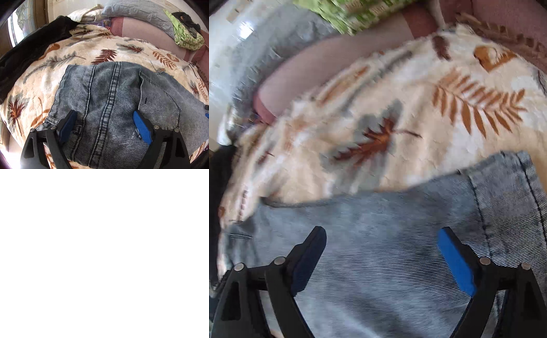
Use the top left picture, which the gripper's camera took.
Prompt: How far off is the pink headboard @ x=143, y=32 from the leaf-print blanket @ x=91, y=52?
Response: Around 47.1 cm

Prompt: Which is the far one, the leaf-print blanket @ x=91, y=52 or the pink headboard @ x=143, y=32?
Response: The pink headboard

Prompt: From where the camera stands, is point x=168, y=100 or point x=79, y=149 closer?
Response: Point x=79, y=149

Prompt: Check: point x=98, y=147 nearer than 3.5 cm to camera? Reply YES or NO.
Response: NO

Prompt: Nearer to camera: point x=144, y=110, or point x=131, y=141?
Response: Point x=131, y=141

